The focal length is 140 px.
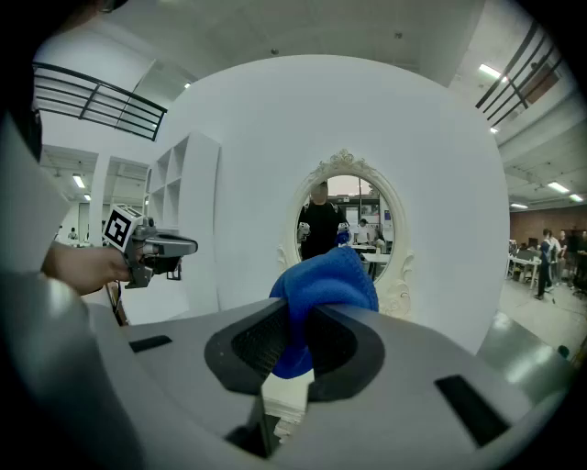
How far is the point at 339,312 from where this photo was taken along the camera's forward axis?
0.077 metres

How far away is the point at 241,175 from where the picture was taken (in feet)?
2.707

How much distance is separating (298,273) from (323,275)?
0.062ft

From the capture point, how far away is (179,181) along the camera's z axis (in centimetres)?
70.8

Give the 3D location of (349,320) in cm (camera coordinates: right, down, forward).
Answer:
(3.1, 5.0, 6.7)

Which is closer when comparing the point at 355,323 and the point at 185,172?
the point at 355,323

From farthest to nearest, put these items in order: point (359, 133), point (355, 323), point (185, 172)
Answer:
point (185, 172) → point (359, 133) → point (355, 323)

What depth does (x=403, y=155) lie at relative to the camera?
0.484 metres

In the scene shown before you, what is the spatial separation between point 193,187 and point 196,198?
7.5 centimetres

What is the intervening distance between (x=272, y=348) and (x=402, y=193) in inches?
26.35

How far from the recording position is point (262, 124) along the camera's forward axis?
758mm

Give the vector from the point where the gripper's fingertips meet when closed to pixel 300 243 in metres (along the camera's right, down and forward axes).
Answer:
(0.032, 0.004, 0.580)

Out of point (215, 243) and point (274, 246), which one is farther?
point (215, 243)

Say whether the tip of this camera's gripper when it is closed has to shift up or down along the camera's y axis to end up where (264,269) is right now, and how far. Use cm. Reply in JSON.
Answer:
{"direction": "down", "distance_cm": 16.0}

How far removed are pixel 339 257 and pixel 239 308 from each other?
80 millimetres

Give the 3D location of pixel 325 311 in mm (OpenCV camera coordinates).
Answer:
(19, 51, 80)

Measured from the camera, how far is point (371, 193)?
0.572 metres

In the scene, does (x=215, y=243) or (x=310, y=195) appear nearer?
(x=310, y=195)

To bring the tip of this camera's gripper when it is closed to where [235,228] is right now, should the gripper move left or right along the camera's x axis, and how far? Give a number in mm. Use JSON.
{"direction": "left", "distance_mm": 377}

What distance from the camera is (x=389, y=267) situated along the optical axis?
53.0cm

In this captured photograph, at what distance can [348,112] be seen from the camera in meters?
0.556

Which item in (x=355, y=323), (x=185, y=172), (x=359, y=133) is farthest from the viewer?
(x=185, y=172)

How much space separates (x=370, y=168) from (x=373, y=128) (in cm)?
22.9

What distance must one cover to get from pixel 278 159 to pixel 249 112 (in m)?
0.536

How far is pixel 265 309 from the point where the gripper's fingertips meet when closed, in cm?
2.8

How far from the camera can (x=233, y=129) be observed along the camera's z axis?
863 mm

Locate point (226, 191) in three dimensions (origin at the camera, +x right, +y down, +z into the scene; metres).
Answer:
(-0.476, -0.281, 0.877)
